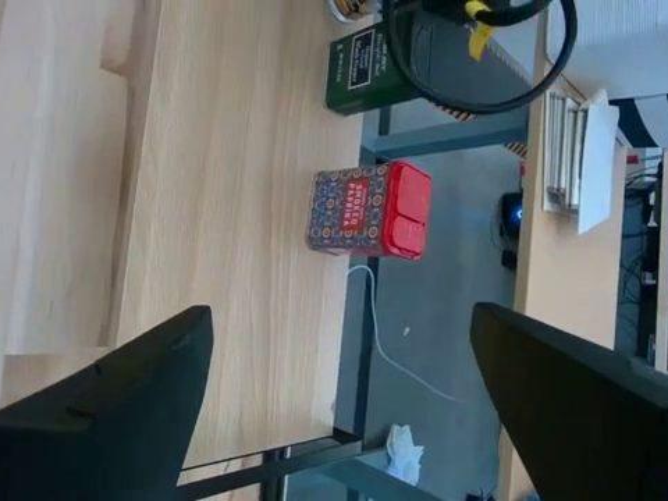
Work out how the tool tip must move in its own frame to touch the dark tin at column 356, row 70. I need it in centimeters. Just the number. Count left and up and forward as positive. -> (-3, 6, 28)
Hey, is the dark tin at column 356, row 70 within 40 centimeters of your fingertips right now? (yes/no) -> yes
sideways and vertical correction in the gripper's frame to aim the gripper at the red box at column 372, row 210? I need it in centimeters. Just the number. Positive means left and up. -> (-4, -3)
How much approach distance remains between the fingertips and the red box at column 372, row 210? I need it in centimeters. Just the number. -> 21
